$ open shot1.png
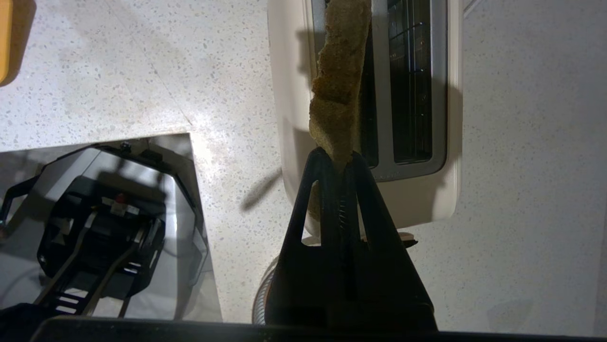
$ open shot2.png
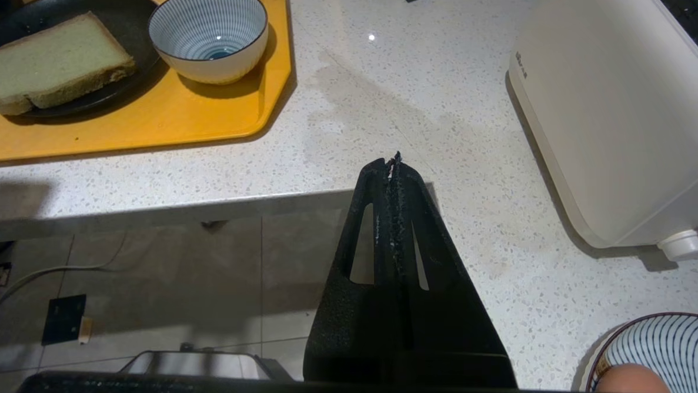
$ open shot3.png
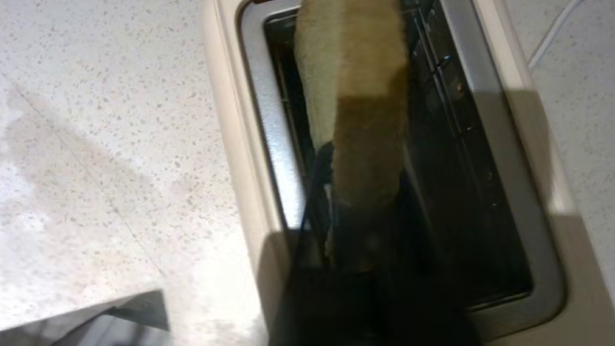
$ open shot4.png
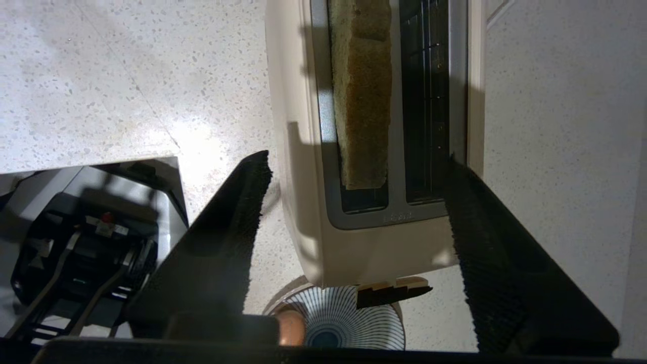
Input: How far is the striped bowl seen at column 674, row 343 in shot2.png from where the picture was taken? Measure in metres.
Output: Depth: 0.281 metres.
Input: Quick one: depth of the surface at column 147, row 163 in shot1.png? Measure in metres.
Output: About 0.943 metres from the camera.
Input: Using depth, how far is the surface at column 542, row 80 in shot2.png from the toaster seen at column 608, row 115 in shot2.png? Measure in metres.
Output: Roughly 0.089 metres in a straight line.
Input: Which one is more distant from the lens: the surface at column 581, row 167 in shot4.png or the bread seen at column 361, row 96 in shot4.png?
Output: The surface at column 581, row 167 in shot4.png sits farther back.
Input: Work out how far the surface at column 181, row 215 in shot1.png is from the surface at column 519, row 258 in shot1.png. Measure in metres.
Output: I'd say 0.893 metres.
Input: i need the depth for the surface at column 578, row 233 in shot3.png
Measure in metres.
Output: 0.138 metres.
